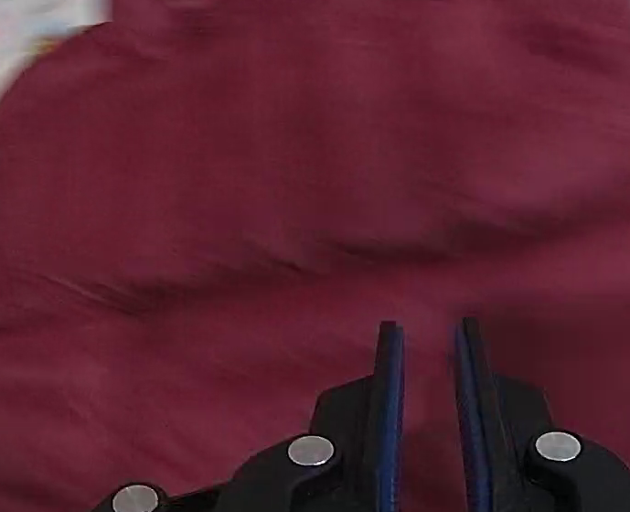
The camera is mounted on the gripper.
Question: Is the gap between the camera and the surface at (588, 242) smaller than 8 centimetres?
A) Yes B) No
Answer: B

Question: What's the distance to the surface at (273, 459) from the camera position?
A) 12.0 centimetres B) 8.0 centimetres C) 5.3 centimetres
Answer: B

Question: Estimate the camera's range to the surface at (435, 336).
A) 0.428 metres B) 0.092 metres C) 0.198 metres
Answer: C

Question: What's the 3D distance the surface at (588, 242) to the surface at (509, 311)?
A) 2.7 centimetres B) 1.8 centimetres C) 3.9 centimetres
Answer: C

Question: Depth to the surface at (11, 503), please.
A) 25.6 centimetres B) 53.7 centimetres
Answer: A

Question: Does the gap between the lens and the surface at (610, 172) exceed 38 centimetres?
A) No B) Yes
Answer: A

